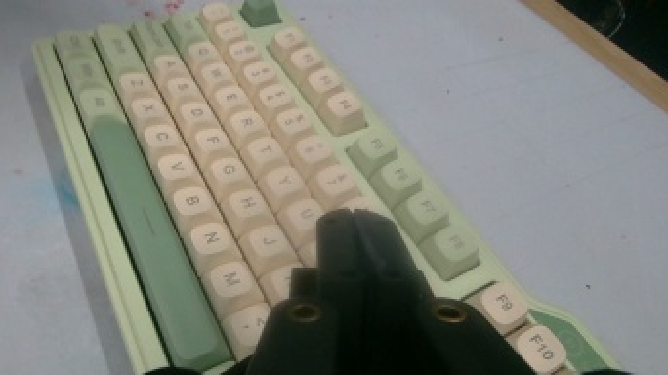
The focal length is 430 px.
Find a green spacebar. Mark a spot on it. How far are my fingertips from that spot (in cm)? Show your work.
Where the fingertips would meet: at (351, 259), depth ≈ 11.2 cm
Green spacebar: at (190, 333), depth ≈ 13.8 cm
Ahead = object depth - fingertip depth = 13.8 - 11.2 = 2.6 cm
Right of the fingertips ≈ -5.0 cm
Down from the fingertips ≈ 2.6 cm
Straight-line distance = √(ahead² + right² + down²) = √(2.6² + (-5.0)² + 2.6²) = 6.2 cm
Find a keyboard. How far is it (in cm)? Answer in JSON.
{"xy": [225, 137], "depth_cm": 18.7}
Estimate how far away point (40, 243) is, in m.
0.176
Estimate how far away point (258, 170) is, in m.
0.182
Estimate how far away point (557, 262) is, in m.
0.221
